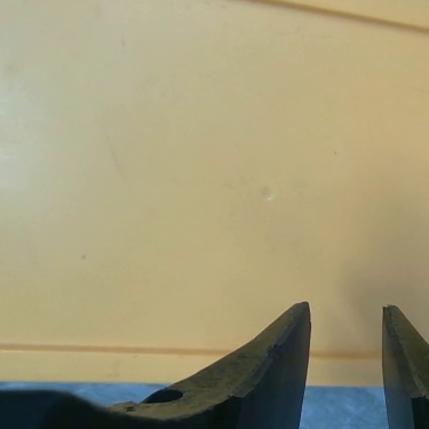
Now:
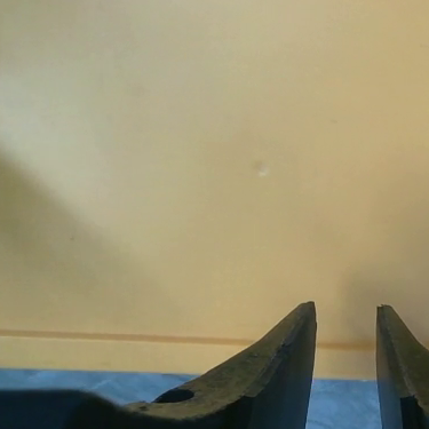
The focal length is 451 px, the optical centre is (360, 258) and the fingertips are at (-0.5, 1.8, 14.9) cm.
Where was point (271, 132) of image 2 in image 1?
[278, 160]
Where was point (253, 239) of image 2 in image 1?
[257, 257]
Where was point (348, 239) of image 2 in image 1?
[342, 255]
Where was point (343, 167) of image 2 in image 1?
[341, 192]
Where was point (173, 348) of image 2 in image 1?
[179, 359]
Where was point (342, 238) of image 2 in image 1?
[337, 254]
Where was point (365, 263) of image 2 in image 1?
[357, 276]
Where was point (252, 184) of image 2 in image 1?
[259, 208]
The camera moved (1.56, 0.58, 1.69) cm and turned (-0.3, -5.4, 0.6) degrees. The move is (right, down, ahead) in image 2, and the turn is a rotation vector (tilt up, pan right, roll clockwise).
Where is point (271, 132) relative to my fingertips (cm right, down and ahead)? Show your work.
Match in image 1: (278, 160)
Lens distortion: small
Corrected for the turn = (278, 160) rotated by (0.3, 5.4, -0.6) degrees = (320, 159)
Shift in x = 320 - 271 = 49 px
Pixels from centre = 320 - 360 = -40 px
Depth = (focal length * move right - pixels from centre * move ahead) / shift = (451 * 1.56 - (-40) * 1.69) / 49 = (703.56 - (-67.6)) / 49 = 771.16 / 49 = 15.7 cm
Right of the camera = (x - centre x) * depth / focal length = (271 - 360) * 15.7 / 451 = -3.1 cm
Down from the camera = (y - centre y) * depth / focal length = (132 - 258) * 15.7 / 451 = -4.4 cm
Offset = (right, down, depth) - fingertips = (-3.1, -4.4, 15.7) - (-0.5, 1.8, 14.9) = (-2.6, -6.2, 0.8) cm
Between the fingers? no
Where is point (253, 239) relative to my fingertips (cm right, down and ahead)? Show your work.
Match in image 1: (257, 257)
Lens distortion: small
Corrected for the turn = (257, 257) rotated by (0.3, 5.4, -0.6) degrees = (301, 256)
Shift in x = 301 - 253 = 48 px
Pixels from centre = 301 - 360 = -59 px
Depth = (focal length * move right - pixels from centre * move ahead) / shift = (451 * 1.56 - (-59) * 1.69) / 48 = (703.56 - (-99.71)) / 48 = 803.27 / 48 = 16.7 cm
Right of the camera = (x - centre x) * depth / focal length = (253 - 360) * 16.7 / 451 = -4.0 cm
Down from the camera = (y - centre y) * depth / focal length = (239 - 258) * 16.7 / 451 = -0.7 cm
Offset = (right, down, depth) - fingertips = (-4.0, -0.7, 16.7) - (-0.5, 1.8, 14.9) = (-3.5, -2.5, 1.8) cm
Between the fingers? no
